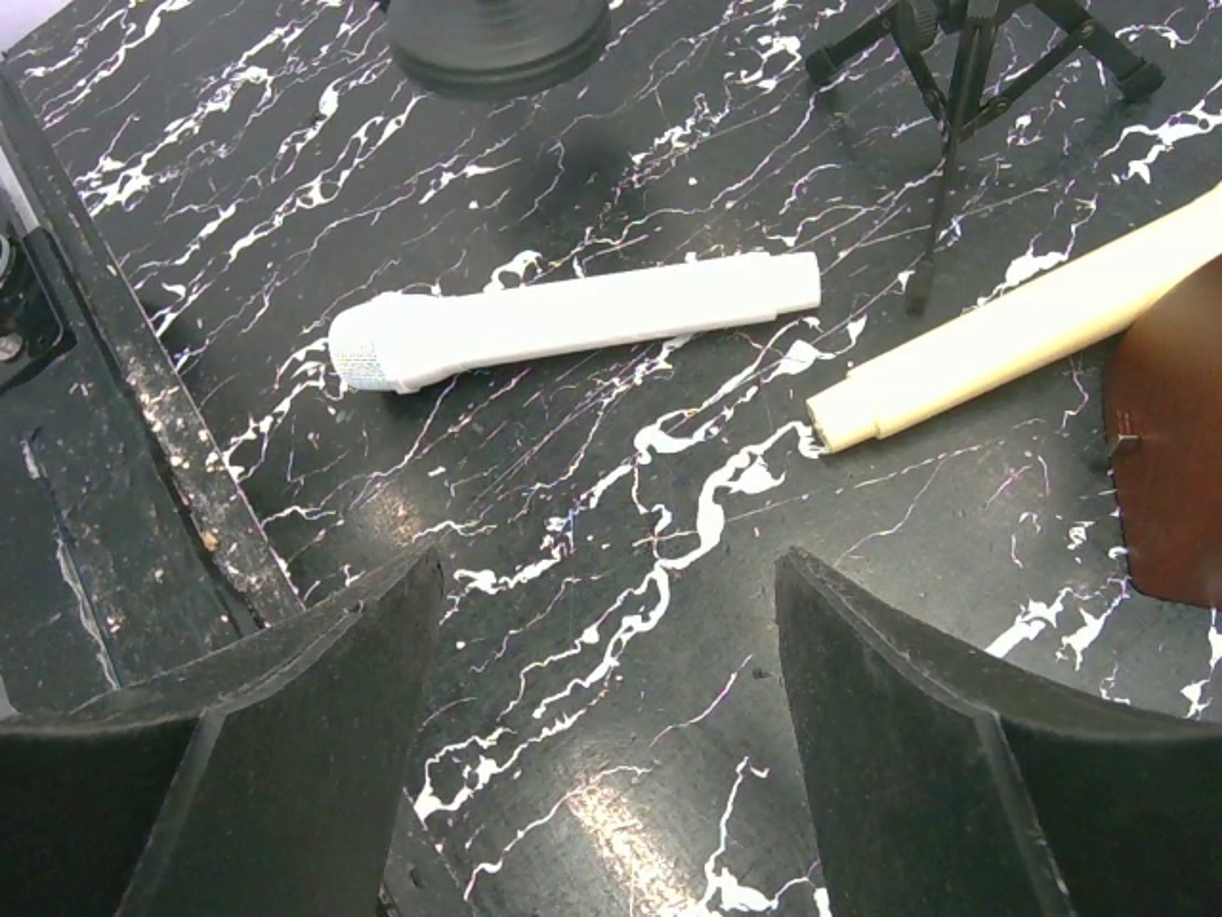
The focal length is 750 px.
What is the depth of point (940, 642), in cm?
9.6
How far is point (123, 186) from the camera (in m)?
0.517
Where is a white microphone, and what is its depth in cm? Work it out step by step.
Pixel: (396, 342)
Endpoints: (329, 350), (820, 296)
Size in the image = √((820 - 329)² + (350 - 296)²) = 494 px
Actual size ≈ 23.2 cm
Distance from the camera = focal length · actual size / size in the image = 750 · 23.2 / 494 = 35.2 cm
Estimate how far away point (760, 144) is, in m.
0.395
